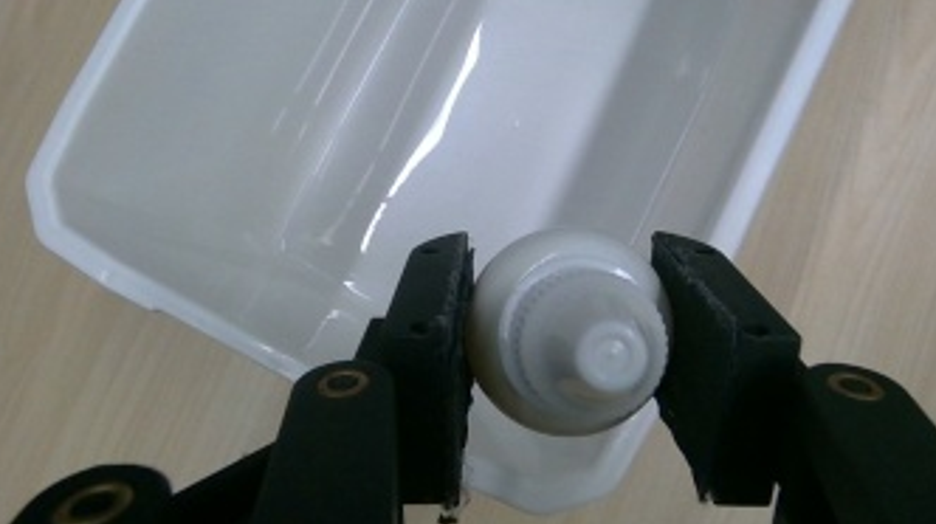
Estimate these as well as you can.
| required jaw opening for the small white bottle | 1.1 in |
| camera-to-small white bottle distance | 3.1 in |
